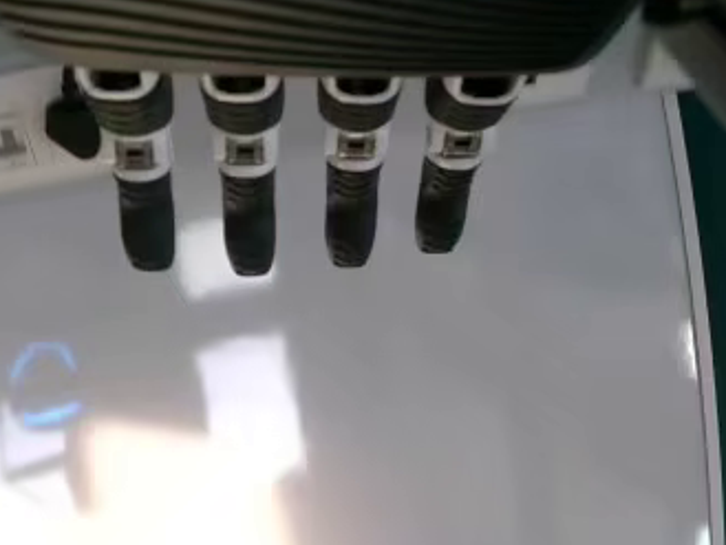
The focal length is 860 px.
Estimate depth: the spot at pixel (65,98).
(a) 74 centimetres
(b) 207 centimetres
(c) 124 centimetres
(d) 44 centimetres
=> d
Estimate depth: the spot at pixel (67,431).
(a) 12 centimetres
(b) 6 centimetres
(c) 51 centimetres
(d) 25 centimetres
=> c
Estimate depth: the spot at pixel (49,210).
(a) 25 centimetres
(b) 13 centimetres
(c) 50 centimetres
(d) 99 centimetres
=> c
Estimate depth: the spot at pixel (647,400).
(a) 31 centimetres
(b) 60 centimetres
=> b
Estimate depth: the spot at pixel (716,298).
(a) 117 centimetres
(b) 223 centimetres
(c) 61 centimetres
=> c
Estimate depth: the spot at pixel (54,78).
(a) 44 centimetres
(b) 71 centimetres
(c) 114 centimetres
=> a
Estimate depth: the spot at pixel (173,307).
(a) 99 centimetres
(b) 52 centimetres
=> b
